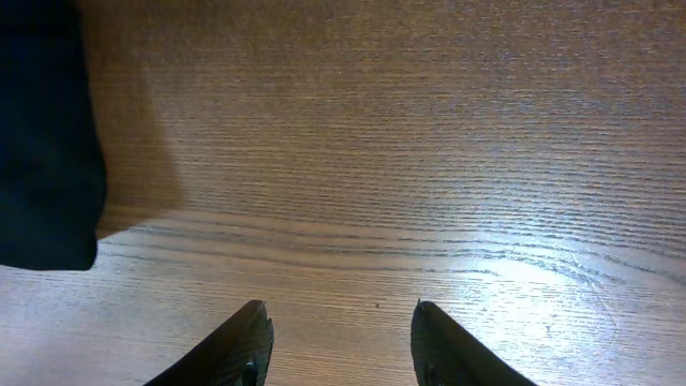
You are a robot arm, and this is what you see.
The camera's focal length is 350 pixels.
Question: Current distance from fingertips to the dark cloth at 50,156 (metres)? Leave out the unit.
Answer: 0.173

